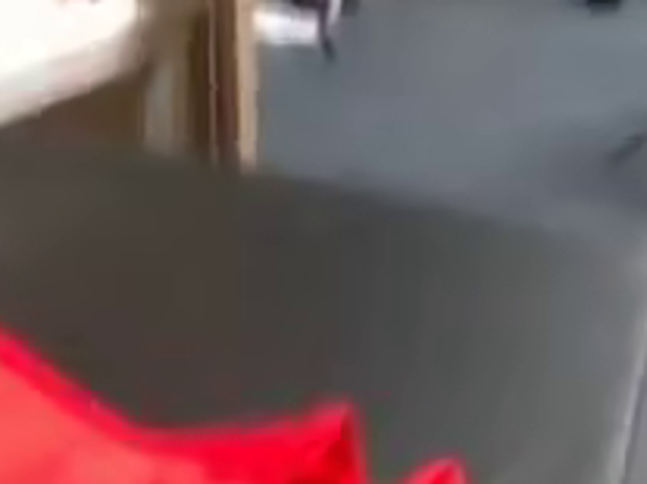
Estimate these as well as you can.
* **depth reading for the spot at pixel (x=170, y=213) (cm):** 61.6
* **the spot at pixel (x=207, y=39) camera distance (cm):** 121.5
* **distance camera to the spot at pixel (x=148, y=229) (cm):** 59.5
* **the spot at pixel (x=407, y=95) vs the spot at pixel (x=129, y=313) farther:** spot at pixel (x=407, y=95)
* **the spot at pixel (x=326, y=151) depth (cm):** 354.5
* **depth of the spot at pixel (x=557, y=335) (cm):** 46.8
